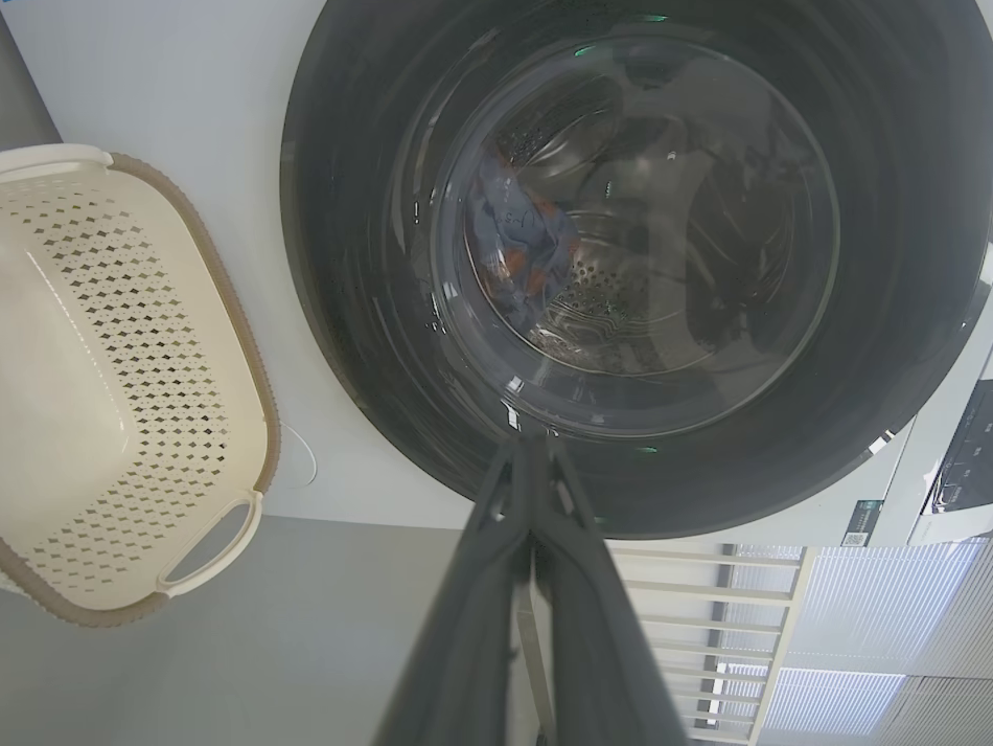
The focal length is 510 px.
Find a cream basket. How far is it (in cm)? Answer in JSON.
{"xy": [78, 428], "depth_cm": 41.9}
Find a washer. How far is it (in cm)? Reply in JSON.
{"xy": [352, 106], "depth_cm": 30.6}
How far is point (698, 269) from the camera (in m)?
0.40
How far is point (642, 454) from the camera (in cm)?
42.1
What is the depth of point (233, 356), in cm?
43.7
